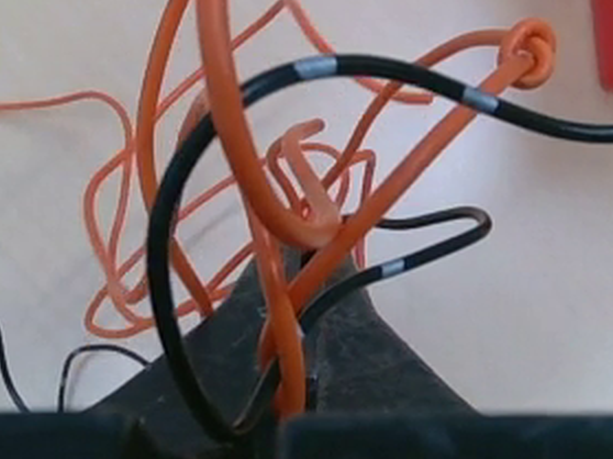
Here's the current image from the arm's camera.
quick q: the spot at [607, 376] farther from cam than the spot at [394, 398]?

yes

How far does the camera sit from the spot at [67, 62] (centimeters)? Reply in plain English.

The spot at [67, 62] sits about 25.6cm away.

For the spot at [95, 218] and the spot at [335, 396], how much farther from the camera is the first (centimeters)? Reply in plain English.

Something like 16.5cm.

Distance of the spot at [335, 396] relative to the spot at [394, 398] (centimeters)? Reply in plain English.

It's about 0.6cm.

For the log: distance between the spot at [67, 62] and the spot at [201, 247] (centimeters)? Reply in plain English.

I get 6.9cm.

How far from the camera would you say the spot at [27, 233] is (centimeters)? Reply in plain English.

About 24.5cm from the camera.

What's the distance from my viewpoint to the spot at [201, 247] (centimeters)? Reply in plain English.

The depth is 24.8cm.

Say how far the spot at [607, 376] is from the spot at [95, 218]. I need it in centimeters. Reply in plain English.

It's about 15.4cm.

